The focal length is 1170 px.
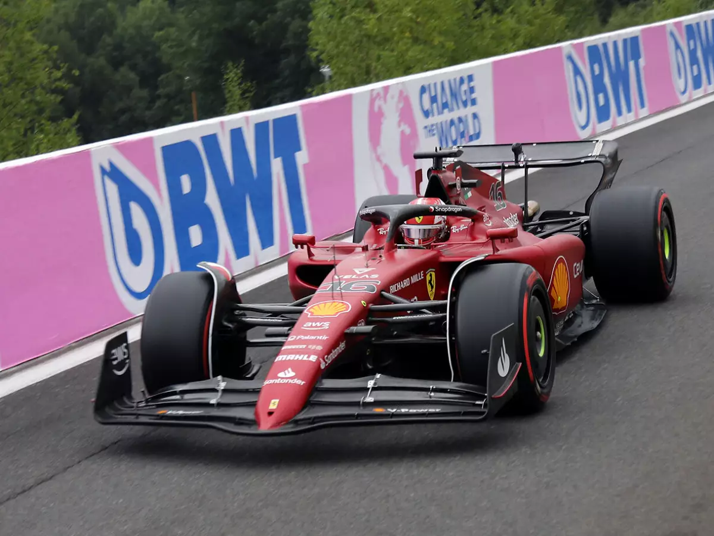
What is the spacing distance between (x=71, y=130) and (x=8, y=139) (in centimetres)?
1696

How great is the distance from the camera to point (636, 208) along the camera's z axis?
8086mm

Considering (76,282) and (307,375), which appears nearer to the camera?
(307,375)

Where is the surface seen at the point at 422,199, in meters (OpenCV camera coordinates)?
(0.41, -0.42, 7.30)

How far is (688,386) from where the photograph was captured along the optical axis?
6383 mm

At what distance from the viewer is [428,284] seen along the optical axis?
684cm

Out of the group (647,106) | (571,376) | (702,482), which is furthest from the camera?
(647,106)

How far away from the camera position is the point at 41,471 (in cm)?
607

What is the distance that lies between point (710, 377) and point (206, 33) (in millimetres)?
68894

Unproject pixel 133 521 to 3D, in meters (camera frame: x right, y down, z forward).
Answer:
(-0.98, 1.12, 5.17)

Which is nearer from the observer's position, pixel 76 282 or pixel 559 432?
pixel 559 432

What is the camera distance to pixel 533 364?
5926 millimetres

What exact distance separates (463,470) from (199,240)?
16.6 feet

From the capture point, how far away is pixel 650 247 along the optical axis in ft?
26.1

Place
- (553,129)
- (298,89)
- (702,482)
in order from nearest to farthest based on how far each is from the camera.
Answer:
1. (702,482)
2. (553,129)
3. (298,89)

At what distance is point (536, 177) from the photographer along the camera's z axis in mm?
15172

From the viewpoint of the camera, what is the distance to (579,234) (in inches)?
329

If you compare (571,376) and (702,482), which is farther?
(571,376)

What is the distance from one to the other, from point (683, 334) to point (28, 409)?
13.6 feet

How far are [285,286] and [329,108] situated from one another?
271 centimetres

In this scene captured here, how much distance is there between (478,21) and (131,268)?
3296 centimetres

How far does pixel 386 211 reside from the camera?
275 inches

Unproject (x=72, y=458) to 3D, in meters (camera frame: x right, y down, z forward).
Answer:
(-1.51, 1.01, 6.22)
